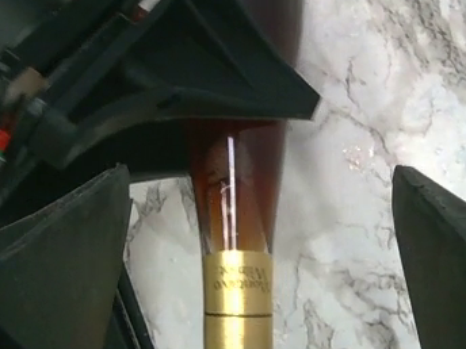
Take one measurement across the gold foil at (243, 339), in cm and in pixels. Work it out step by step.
Actual size ≈ 2.6 cm
Opposite edges: (205, 339), (271, 339)
Size in the image = 271 - 205 = 66 px
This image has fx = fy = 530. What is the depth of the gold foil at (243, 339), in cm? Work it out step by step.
Depth = focal length · actual size / size in the image = 530 · 2.6 / 66 = 20.9 cm
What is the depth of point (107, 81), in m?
0.167
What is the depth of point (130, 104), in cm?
16.3
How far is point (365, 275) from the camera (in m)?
0.361
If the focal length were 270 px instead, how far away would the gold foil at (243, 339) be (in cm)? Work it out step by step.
Depth = focal length · actual size / size in the image = 270 · 2.6 / 66 = 10.6 cm
